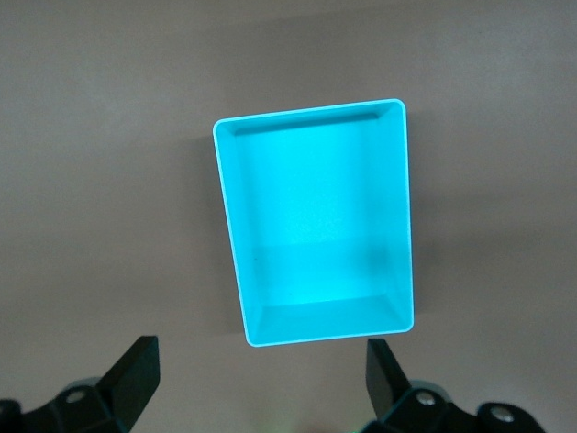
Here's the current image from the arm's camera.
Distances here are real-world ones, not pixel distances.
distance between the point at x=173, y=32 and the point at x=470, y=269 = 0.584 m
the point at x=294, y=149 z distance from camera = 0.538 m
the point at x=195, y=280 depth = 0.588 m
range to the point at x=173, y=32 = 0.508 m
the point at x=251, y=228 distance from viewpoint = 0.564 m
